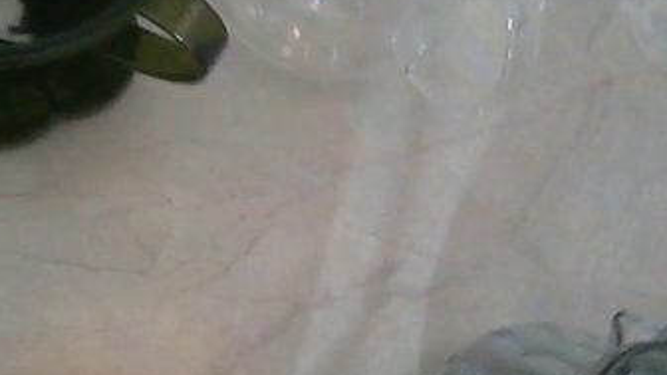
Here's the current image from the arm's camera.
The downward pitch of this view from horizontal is 66 degrees.
